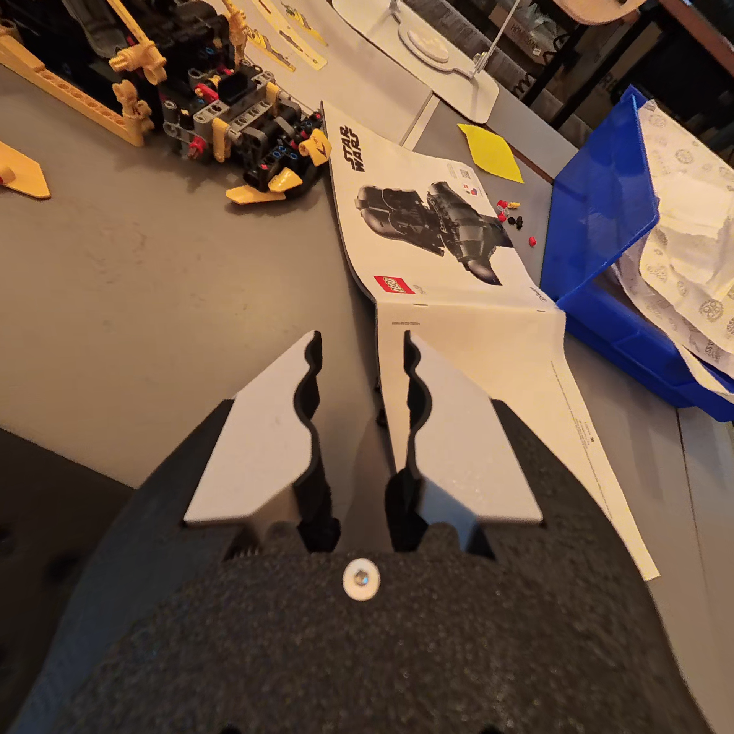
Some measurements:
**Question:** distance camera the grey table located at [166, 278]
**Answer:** 16.3 centimetres

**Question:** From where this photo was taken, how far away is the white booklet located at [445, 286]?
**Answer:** 22.6 centimetres

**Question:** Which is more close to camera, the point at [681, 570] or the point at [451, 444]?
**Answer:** the point at [451, 444]

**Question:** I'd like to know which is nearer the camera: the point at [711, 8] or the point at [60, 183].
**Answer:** the point at [60, 183]

